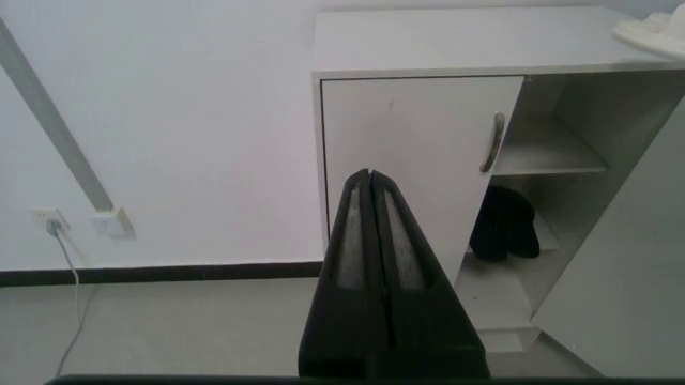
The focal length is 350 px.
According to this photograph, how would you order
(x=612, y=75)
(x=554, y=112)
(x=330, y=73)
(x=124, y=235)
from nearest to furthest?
(x=330, y=73) < (x=612, y=75) < (x=554, y=112) < (x=124, y=235)

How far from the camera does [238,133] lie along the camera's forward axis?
0.75 m

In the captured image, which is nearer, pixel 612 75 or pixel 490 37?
pixel 490 37

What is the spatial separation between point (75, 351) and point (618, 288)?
1267 millimetres

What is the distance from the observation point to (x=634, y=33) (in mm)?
470

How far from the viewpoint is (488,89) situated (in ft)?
1.36

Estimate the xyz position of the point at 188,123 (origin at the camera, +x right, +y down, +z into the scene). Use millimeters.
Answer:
(-318, -154, 737)

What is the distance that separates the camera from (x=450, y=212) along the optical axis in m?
0.55

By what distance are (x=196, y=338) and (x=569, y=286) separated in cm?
90.8

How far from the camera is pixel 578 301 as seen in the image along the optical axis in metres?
0.70

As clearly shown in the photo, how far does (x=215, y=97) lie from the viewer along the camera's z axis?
0.70 metres

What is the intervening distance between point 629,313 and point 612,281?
67 millimetres

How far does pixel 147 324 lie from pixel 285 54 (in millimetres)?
826

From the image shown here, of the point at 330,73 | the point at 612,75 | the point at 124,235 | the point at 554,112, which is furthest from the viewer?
the point at 124,235

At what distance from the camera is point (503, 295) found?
0.88 m

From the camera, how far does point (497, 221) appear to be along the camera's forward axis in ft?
2.49

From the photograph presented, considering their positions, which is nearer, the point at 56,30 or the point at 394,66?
the point at 394,66

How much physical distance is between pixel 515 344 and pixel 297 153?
0.75 meters

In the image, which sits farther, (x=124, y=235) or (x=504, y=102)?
(x=124, y=235)

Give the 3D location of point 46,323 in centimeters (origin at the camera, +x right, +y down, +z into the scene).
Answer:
(-82.7, 35.7, 98.6)

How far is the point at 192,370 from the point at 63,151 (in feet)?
1.91

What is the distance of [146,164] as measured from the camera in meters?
0.80

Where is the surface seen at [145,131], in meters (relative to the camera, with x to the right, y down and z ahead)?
(-0.415, -0.140, 0.745)
